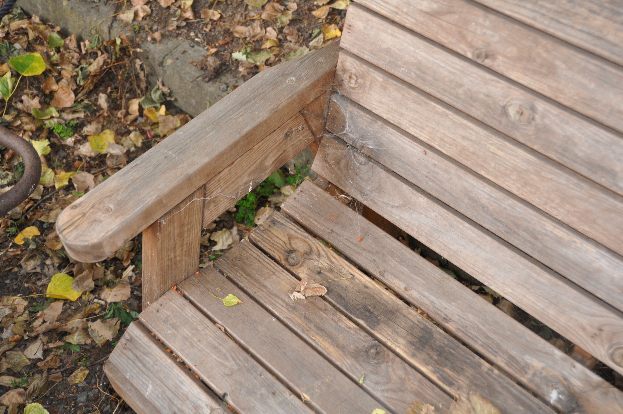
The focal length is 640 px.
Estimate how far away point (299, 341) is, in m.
0.796
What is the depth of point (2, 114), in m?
1.233
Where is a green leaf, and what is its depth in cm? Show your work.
Pixel: (28, 64)
Edges: (9, 63), (45, 65)
Apparent span = √((45 − 9)² + (65 − 63)²) = 36 px
True span ≈ 7.0 cm
Depth = focal length × true span / apparent span = 640 × 7.0 / 36 = 124.4 cm
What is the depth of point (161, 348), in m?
0.786
